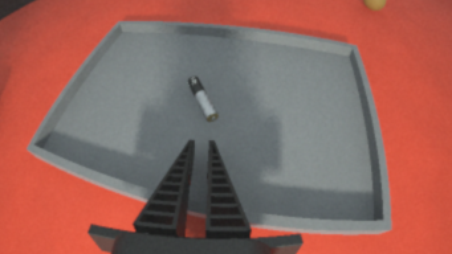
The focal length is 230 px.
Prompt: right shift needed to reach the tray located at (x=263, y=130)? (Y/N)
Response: Y.

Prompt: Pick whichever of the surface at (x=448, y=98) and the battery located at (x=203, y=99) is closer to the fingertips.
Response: battery located at (x=203, y=99)

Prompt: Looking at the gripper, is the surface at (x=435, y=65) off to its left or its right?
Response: right

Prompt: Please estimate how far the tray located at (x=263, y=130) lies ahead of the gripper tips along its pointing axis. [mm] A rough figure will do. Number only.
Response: 17

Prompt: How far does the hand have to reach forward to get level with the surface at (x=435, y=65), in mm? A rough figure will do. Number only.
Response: 95

